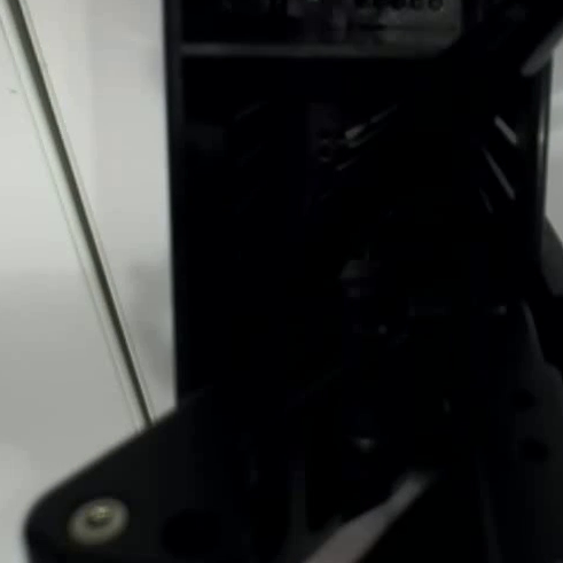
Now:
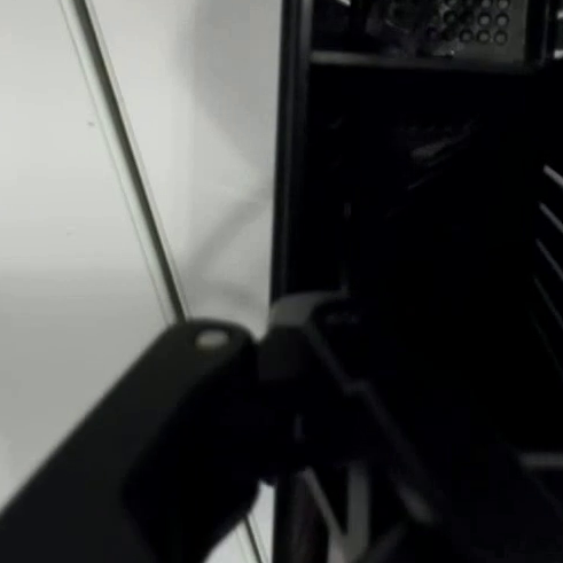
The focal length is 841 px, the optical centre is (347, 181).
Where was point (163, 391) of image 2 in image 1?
on the gripper
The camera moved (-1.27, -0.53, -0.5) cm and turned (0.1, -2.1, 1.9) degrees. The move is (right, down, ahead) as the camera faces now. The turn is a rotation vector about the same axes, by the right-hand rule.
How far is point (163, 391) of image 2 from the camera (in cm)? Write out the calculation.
In image 1: it moves with the camera, so can't triangulate
Depth ≈ 10.6 cm
